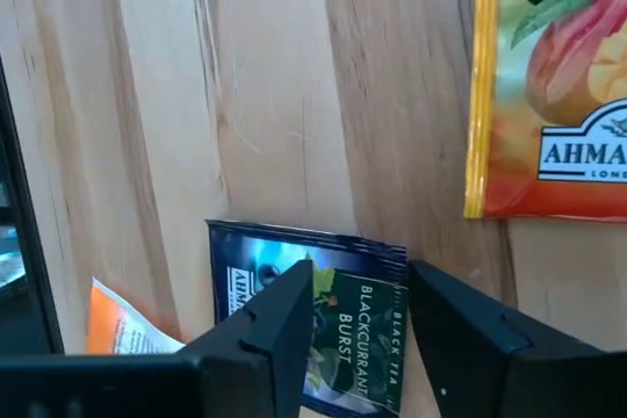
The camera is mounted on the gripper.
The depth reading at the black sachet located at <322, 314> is 0.122 metres.
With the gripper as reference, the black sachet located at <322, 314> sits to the left.
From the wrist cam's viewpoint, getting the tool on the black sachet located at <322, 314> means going down.
